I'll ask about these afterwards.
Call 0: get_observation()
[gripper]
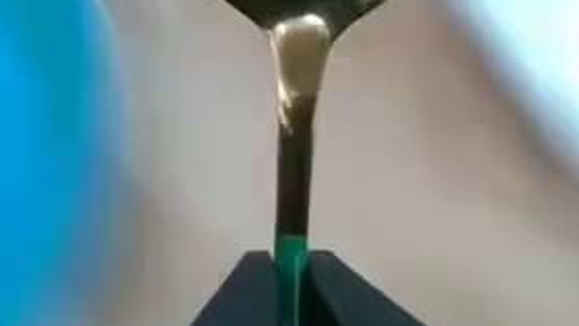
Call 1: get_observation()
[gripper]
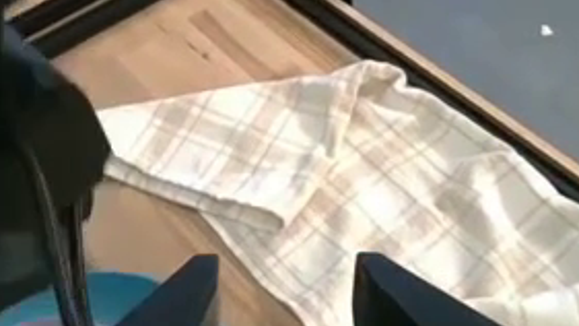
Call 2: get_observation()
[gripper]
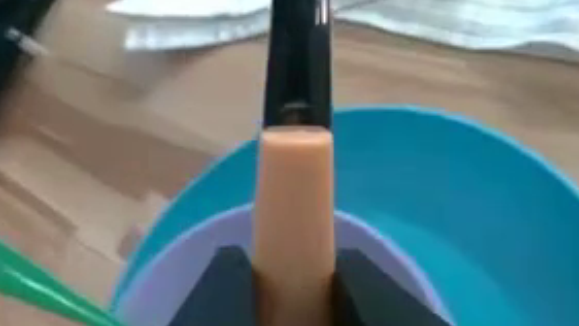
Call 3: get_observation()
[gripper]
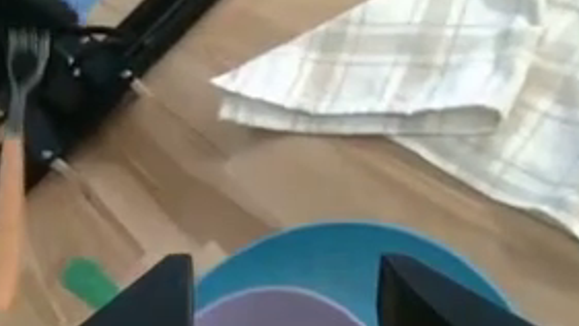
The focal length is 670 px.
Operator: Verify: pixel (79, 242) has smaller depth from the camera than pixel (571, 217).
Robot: no
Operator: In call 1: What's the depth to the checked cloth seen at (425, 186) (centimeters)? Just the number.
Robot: 56.5
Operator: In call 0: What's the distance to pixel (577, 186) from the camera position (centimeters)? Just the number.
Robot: 21.8
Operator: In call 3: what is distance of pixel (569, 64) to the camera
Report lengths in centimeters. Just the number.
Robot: 44.1
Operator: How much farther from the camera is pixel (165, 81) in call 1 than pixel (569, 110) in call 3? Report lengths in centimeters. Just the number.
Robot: 25.8
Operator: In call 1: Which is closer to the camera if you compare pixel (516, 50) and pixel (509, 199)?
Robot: pixel (509, 199)
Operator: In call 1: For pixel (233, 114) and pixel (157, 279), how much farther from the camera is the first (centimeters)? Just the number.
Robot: 11.0
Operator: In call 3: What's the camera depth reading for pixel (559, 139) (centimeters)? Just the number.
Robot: 41.3
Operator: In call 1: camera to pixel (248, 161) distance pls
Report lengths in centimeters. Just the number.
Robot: 59.1
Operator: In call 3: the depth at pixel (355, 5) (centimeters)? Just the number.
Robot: 57.6
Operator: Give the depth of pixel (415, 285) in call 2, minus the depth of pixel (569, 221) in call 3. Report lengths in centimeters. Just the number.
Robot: -15.4
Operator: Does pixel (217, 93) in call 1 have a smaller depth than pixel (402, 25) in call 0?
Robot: no
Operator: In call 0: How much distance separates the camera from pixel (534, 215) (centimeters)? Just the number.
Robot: 21.9
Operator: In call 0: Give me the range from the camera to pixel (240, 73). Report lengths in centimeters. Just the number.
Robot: 24.8
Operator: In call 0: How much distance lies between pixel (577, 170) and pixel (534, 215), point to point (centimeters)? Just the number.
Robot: 2.0
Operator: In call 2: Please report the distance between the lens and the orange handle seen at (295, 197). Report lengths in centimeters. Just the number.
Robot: 9.7
